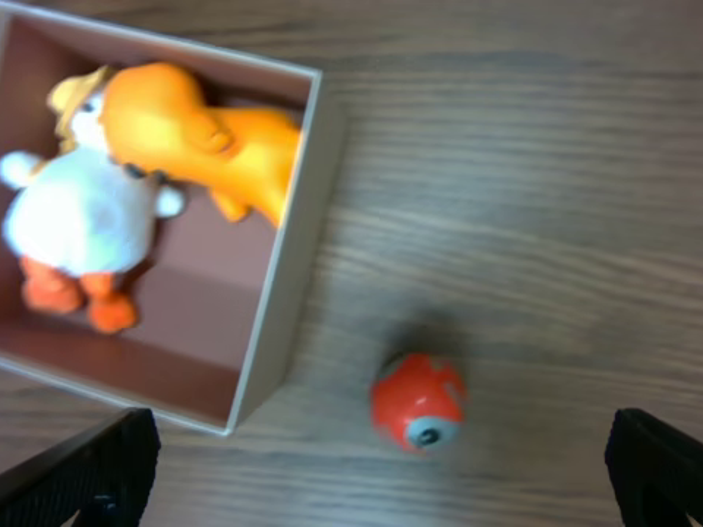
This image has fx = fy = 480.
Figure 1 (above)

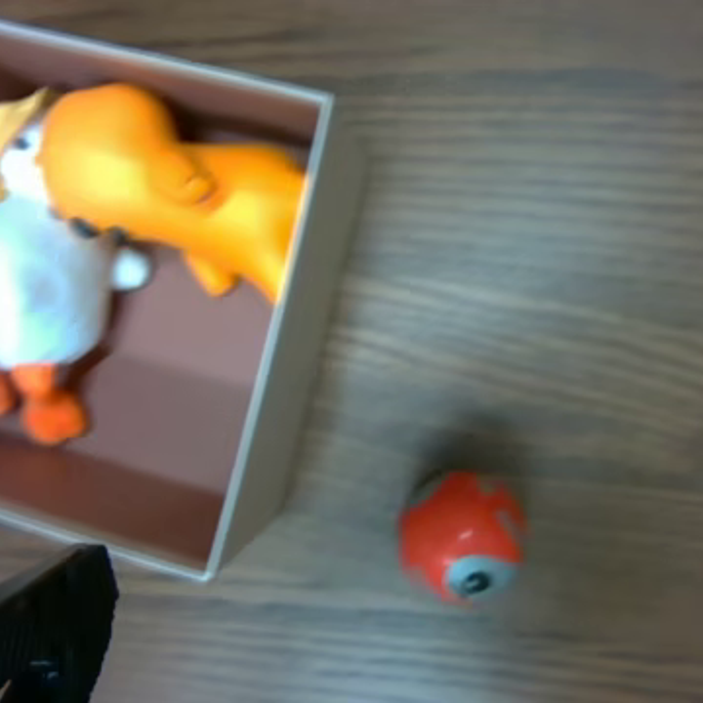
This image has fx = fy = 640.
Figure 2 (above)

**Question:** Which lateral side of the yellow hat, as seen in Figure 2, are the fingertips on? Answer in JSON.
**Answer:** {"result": "right"}

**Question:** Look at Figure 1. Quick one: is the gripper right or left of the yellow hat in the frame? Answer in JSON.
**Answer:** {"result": "right"}

